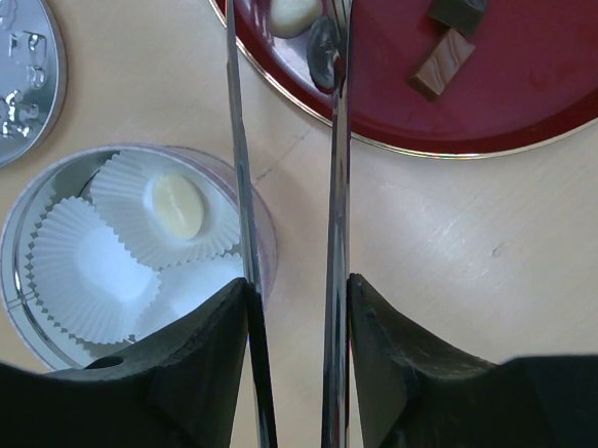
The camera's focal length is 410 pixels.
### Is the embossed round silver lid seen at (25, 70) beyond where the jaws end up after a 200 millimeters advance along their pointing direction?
No.

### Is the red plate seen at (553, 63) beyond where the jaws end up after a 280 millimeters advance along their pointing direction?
No.

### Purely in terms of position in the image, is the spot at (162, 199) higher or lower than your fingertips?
Higher.

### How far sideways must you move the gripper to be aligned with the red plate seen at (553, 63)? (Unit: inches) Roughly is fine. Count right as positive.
+6

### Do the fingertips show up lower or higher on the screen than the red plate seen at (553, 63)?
Lower.

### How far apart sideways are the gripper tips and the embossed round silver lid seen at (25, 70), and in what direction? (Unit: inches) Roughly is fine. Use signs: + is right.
-7

